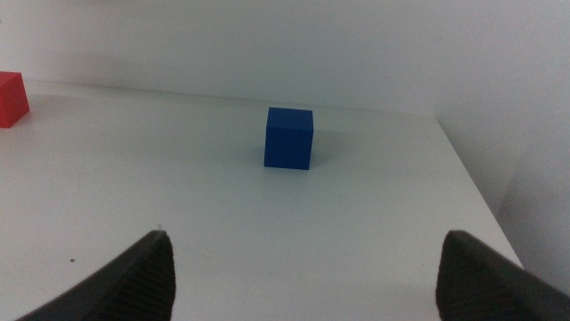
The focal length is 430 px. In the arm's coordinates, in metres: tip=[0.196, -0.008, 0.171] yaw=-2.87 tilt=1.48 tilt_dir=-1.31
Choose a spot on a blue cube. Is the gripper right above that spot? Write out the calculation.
Blue cube: pixel (288, 122)
Spot straight below the gripper: below the image
Offset right in the image ≈ 0.007 m
Offset up in the image ≈ 0.346 m
Image right, in the arm's axes = (cos(yaw), sin(yaw)) = (cos(-2.87), sin(-2.87)) = (-0.963, -0.268)
Image up, in the arm's axes = (-sin(yaw), cos(yaw)) = (0.268, -0.963)
Move = offset right × image right + offset up × image up = 0.007 × (-0.963, -0.268) + 0.346 × (0.268, -0.963) = (0.086, -0.335) m
Goal = tip + move = (0.196, -0.008) + (0.086, -0.335) = (0.282, -0.343) m
Distance to move = √(0.086² + (-0.335)²) = 0.346 m
Lined up (within 0.02 m)? 0.346 ≥ 0.02, so no
